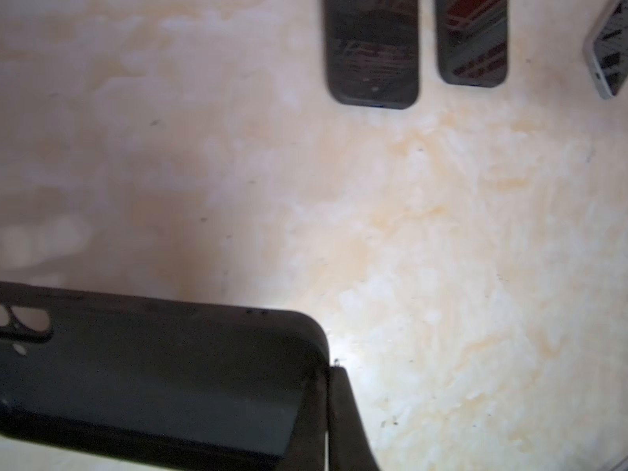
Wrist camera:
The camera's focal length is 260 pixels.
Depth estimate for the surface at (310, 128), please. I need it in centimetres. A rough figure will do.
Its depth is about 18 cm.

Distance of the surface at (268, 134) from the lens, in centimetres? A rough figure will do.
I'd estimate 17 cm.

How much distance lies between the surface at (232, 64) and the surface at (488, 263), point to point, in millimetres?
Somewhere around 257 mm.

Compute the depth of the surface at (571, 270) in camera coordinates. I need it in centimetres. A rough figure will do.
Somewhere near 29 cm.

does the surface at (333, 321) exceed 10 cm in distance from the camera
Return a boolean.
True

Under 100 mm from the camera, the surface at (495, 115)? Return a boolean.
False

